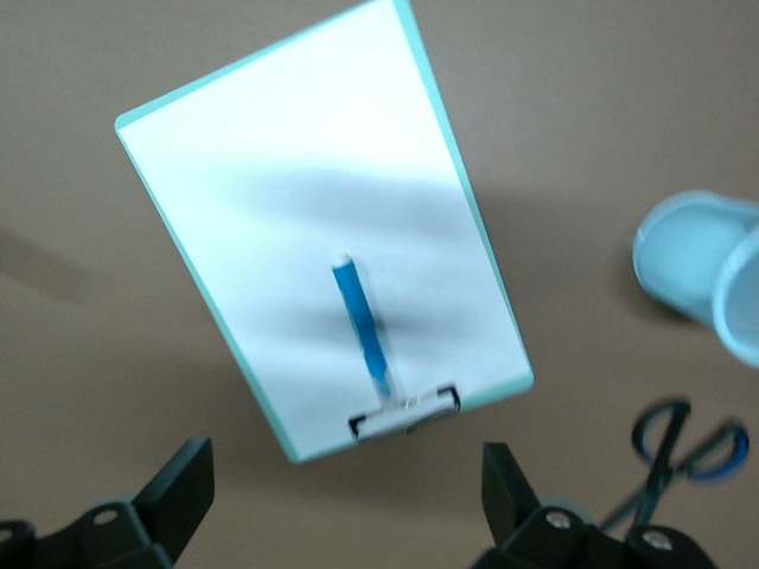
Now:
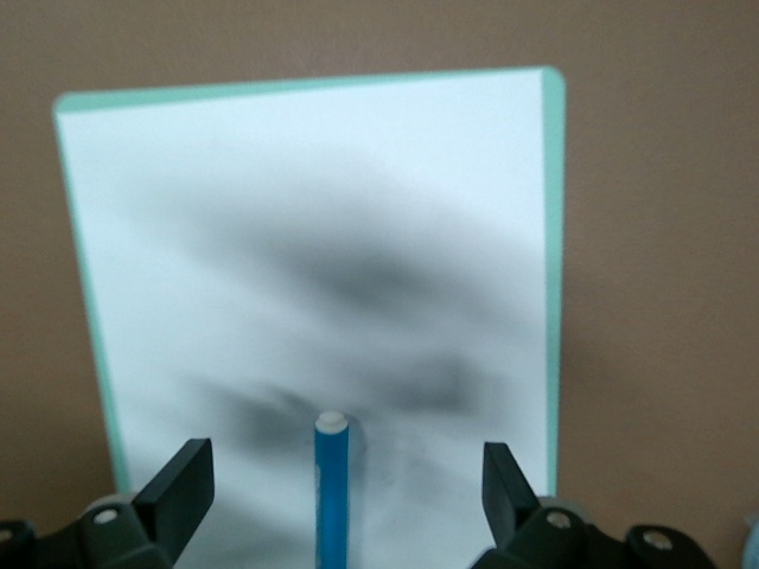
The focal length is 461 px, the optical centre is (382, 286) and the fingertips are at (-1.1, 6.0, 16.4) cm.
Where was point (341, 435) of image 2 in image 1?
[349, 267]
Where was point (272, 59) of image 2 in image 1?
[227, 50]
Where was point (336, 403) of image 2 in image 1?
[339, 249]
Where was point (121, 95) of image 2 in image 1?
[149, 105]
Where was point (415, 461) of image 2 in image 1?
[401, 271]
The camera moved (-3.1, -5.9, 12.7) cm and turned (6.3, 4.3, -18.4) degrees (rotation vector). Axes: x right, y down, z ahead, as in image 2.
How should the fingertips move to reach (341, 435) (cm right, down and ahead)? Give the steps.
Same point in image 1: (349, 267)
Lens distortion: small
Corrected for the turn = (349, 267) rotated by (-6.3, -4.3, 18.4) degrees = (314, 302)
Parallax in y = 302 - 435 = -133 px
Pixels from centre = 302 - 286 = 16 px
Depth = (focal length · move down - pixels from centre · move ahead) / parallax = (461 · (-5.9) - 16 · 12.7) / (-133) = (-2719.9 - 203.2) / (-133) = -2923.1 / (-133) = 22.0 cm
Right of the camera = (x - centre x) · depth / focal length = (341 - 382) · 22.0 / 461 = -2.0 cm
Down from the camera = (y - centre y) · depth / focal length = (435 - 286) · 22.0 / 461 = 7.1 cm
From the fingertips = (right, down, depth) - fingertips = (-2.0, 7.1, 22.0) - (-1.1, 6.0, 16.4) = (-0.9, 1.1, 5.6) cm
Is that point where the fingertips would close? no
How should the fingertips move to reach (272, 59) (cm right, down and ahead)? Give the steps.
Same point in image 1: (227, 50)
Lens distortion: small
Corrected for the turn = (227, 50) rotated by (-6.3, -4.3, 18.4) degrees = (270, 66)
Parallax in y = 66 - 59 = 7 px, too small to triangulate
Depth ≈ 19.6 cm
Right of the camera ≈ -4.7 cm
Down from the camera ≈ -9.8 cm
From the fingertips = (right, down, depth) - fingertips = (-4.7, -9.8, 19.6) - (-1.1, 6.0, 16.4) = (-3.6, -15.8, 3.2) cm
Is that point where the fingertips would close? no
